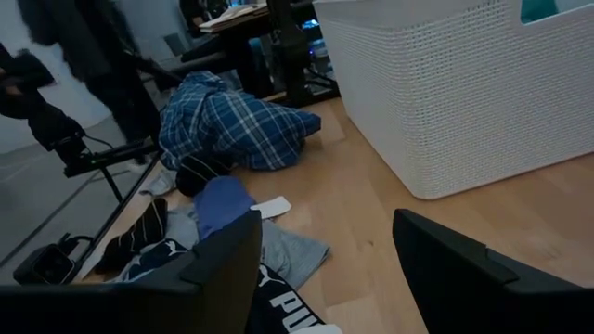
Prompt: Report the depth value at the grey garment near (293, 253). A rough figure will do.
Response: 13 inches.

Prompt: Should the end effector go left or right so it's aligned with the grey garment near (293, 253)?
Response: Left.

